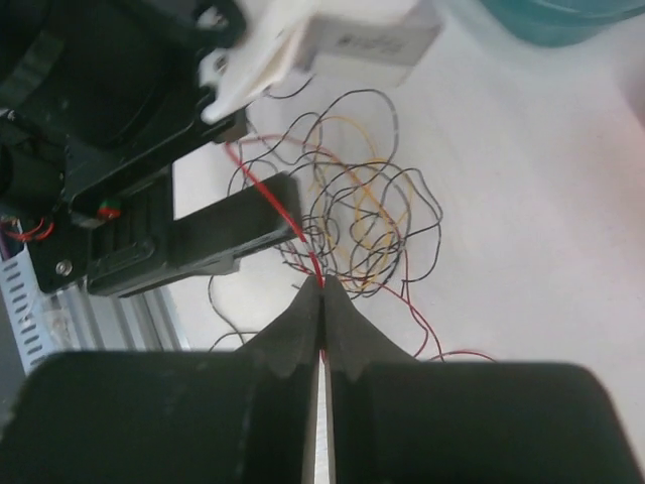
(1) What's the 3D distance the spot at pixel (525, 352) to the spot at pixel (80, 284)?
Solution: approx. 406 mm
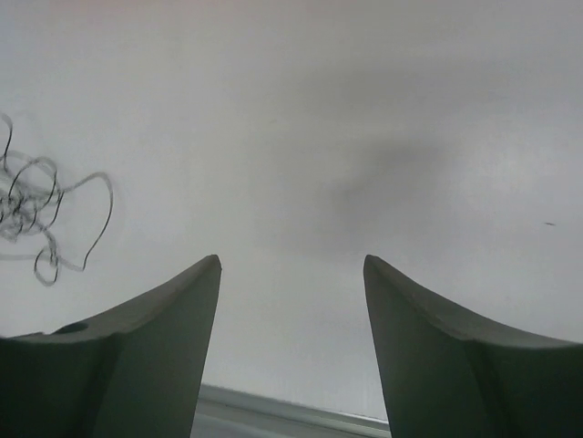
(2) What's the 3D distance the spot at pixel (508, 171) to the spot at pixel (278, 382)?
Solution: approx. 275 mm
